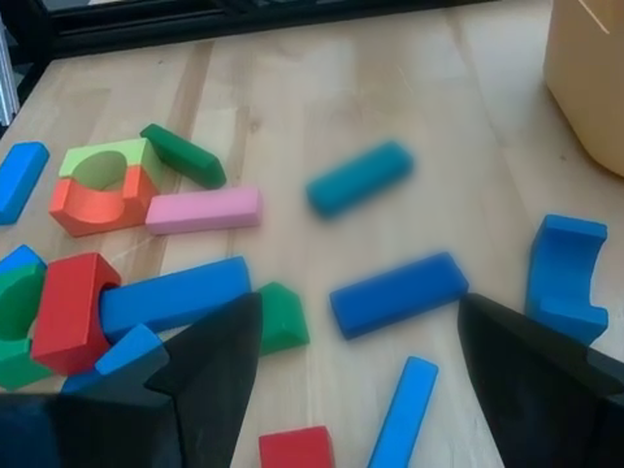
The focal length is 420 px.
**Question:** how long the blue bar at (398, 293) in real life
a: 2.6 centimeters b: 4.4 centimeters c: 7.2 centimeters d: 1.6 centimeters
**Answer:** c

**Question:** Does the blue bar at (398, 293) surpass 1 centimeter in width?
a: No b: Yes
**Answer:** b

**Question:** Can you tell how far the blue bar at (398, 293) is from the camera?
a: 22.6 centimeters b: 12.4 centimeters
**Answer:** a

